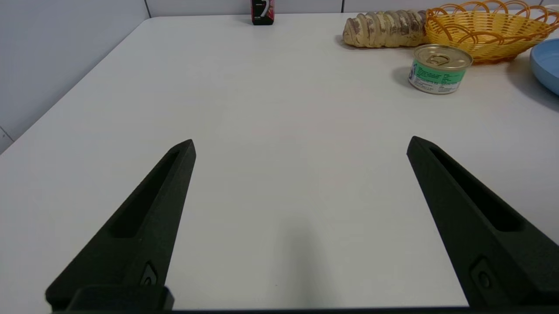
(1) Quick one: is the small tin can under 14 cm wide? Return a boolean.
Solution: true
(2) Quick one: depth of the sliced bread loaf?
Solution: 42.7 cm
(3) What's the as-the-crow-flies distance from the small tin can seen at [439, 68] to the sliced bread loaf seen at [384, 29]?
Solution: 14.4 cm
